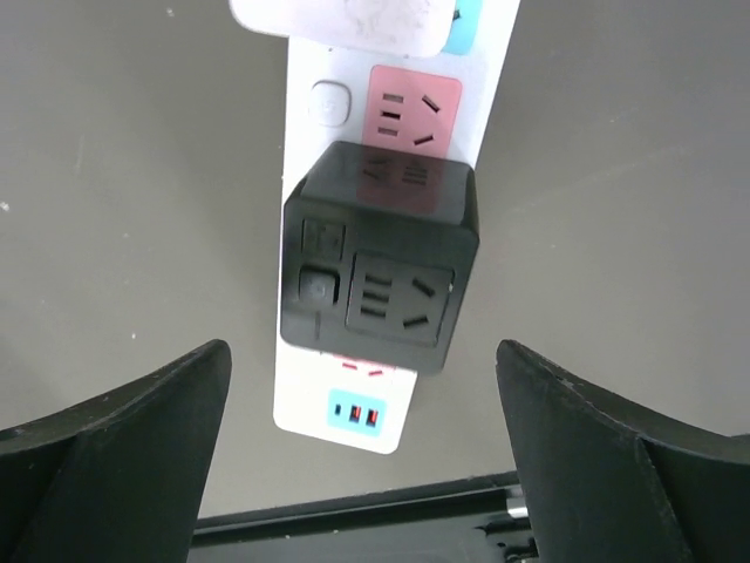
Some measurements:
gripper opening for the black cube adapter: 5.7 centimetres
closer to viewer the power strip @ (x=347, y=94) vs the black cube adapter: the black cube adapter
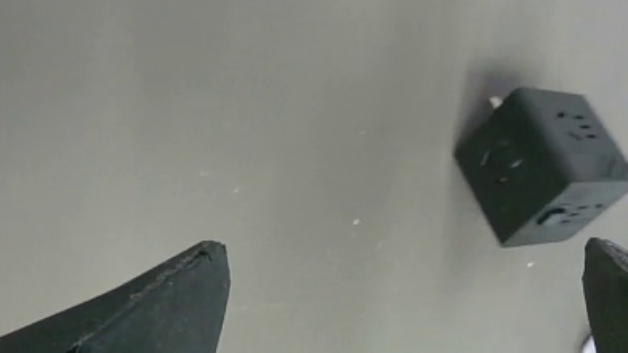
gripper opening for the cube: 7.6 centimetres
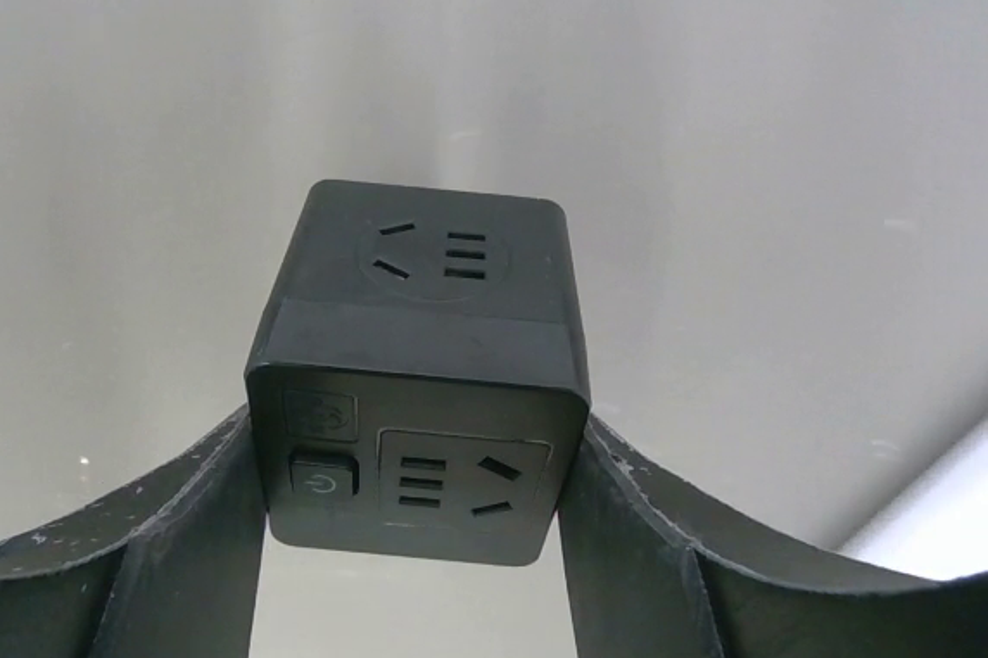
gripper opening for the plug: 5.7 centimetres
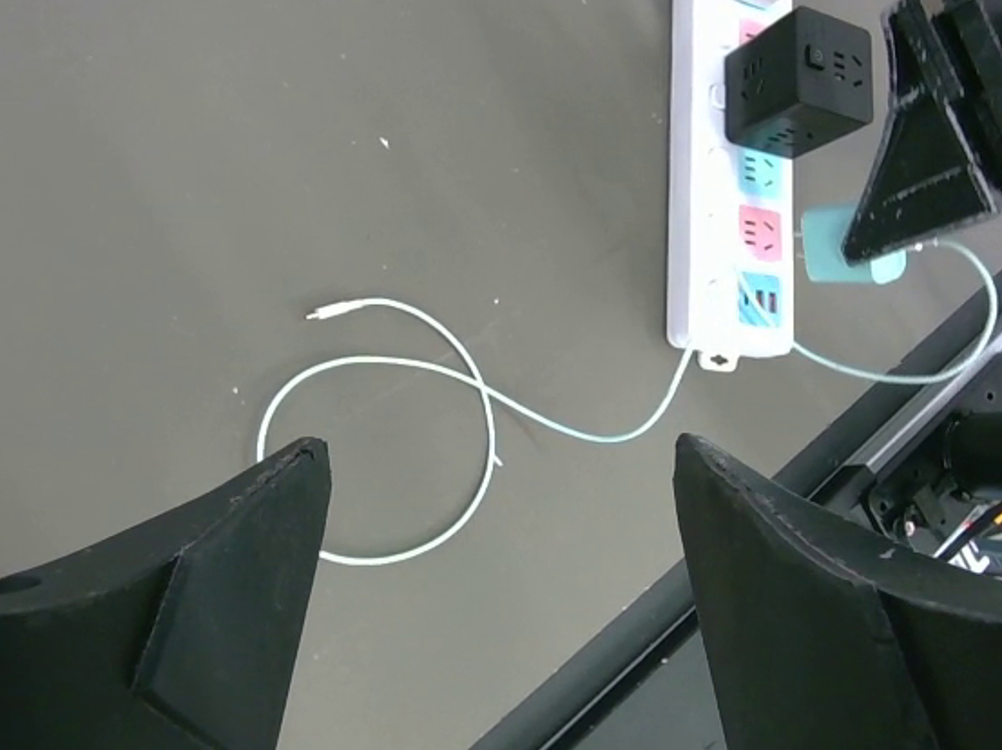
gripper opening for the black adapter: 8.1 centimetres
